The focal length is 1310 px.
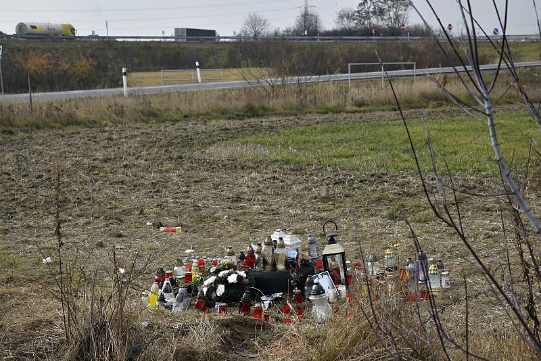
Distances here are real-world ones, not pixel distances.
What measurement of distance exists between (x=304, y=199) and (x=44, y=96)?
112 feet

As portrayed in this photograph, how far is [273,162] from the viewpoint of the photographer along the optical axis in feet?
74.2

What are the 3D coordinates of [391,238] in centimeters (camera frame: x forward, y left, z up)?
(1316, -121, -58)

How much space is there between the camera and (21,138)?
29422 millimetres

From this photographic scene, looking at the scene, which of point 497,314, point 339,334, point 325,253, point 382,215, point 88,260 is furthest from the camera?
point 382,215

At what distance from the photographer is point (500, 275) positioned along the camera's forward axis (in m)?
10.3

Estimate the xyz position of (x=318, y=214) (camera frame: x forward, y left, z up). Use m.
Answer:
(15.43, -0.57, -0.40)

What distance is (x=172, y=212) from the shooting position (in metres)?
16.4

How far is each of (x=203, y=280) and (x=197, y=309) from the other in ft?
2.76

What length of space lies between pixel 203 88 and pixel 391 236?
41746mm

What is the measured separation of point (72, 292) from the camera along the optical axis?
7449mm

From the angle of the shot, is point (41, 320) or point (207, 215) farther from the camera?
point (207, 215)

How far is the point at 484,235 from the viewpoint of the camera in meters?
12.9

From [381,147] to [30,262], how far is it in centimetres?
1296

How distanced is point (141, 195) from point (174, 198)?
0.81 metres

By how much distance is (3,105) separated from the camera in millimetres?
34344

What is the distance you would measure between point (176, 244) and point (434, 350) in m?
7.58

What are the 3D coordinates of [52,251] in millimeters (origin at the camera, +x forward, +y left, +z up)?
(13273, 2208, -722)

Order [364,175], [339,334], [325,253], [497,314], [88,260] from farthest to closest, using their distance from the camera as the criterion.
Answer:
1. [364,175]
2. [88,260]
3. [325,253]
4. [497,314]
5. [339,334]

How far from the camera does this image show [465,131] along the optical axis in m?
28.0

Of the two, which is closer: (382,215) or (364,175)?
(382,215)

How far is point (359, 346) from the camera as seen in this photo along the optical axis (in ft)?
22.2

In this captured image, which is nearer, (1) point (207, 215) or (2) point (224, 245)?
(2) point (224, 245)
